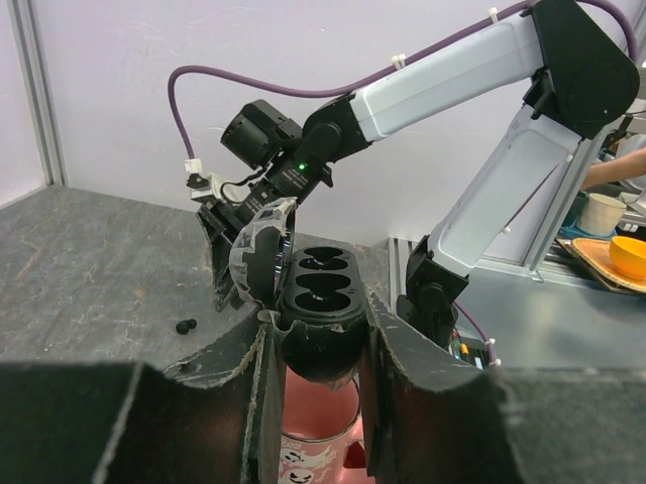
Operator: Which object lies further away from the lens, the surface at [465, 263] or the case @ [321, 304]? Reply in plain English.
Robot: Between the case @ [321, 304] and the surface at [465, 263], the one that lies farther from the camera is the surface at [465, 263].
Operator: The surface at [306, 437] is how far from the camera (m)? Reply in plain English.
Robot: The surface at [306, 437] lies at roughly 0.311 m from the camera.
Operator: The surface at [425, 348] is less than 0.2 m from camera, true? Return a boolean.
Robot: true
